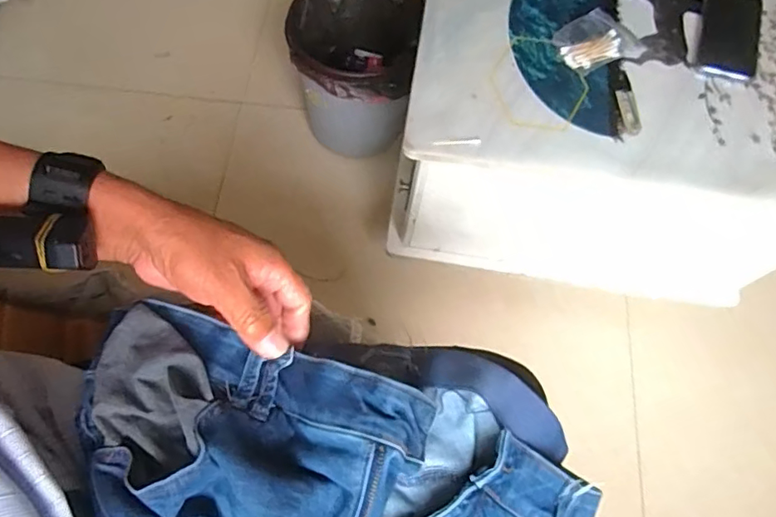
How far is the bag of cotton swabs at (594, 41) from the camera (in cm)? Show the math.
Endpoints: (552, 45), (645, 45)
Real span ≈ 12.6 cm
Span in pixels = 645 - 552 = 93 px
Focal length ≈ 540 px
Depth = focal length · real span / span in pixels = 540 · 12.6 / 93 = 73.2 cm
